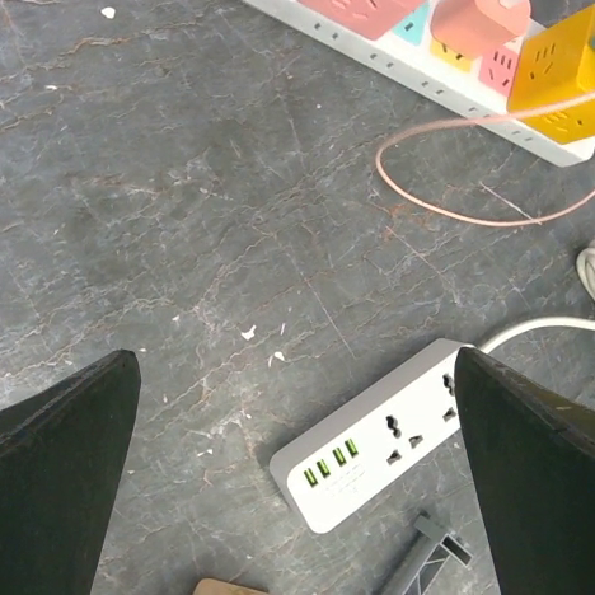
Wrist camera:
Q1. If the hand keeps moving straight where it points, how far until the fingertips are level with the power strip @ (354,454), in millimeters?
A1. 58 millimetres

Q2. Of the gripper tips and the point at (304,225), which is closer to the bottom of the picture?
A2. the gripper tips

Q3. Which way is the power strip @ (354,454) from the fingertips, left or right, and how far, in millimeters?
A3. 35 millimetres right

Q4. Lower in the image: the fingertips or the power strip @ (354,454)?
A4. the power strip @ (354,454)

